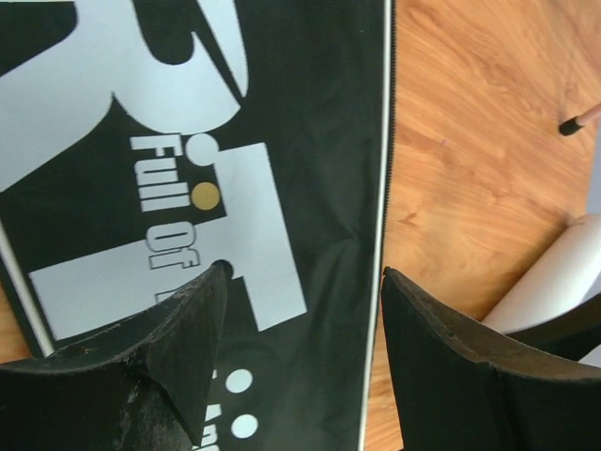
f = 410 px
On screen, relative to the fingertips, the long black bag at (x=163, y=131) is higher.
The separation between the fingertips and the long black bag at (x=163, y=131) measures 80 mm.
